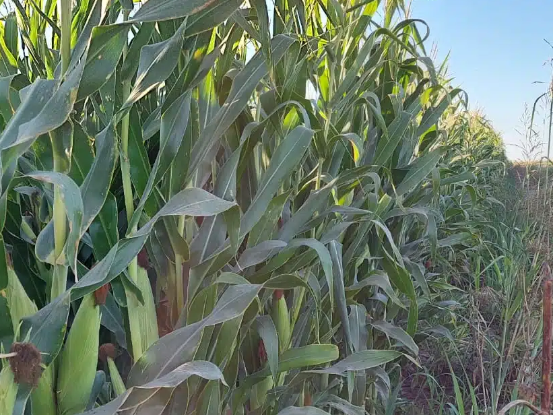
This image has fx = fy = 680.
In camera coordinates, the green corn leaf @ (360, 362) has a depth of 1.47 meters.
